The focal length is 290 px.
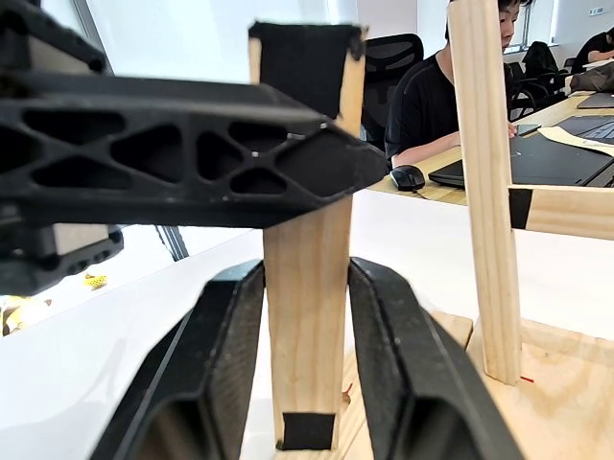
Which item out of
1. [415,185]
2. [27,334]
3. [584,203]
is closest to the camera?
[584,203]

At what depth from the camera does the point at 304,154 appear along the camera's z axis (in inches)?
2.46

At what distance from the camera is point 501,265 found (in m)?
0.17

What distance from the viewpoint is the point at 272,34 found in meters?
0.07

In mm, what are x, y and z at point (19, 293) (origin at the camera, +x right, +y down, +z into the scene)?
(-62, 10, 62)

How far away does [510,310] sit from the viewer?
170 mm

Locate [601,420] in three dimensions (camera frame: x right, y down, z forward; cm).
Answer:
(16.3, 9.5, 15.6)

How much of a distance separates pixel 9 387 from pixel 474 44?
0.48 meters

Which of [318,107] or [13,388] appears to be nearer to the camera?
[318,107]

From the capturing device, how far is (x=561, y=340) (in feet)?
0.67

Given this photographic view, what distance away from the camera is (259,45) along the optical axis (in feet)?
0.23

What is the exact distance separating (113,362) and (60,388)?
49mm

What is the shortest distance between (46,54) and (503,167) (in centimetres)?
18.2

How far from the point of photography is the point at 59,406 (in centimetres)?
26.4

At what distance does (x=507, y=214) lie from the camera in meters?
0.16

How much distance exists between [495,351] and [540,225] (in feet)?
0.27

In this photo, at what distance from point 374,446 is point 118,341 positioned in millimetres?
356

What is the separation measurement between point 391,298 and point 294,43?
0.07 metres

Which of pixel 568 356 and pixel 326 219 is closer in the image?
pixel 326 219

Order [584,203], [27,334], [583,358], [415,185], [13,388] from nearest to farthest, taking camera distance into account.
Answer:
[584,203], [583,358], [13,388], [27,334], [415,185]

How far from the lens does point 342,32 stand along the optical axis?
68 millimetres

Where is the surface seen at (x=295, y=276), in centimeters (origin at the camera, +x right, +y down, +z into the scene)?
(-0.4, 0.9, 9.6)

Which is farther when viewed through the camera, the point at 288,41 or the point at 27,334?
the point at 27,334
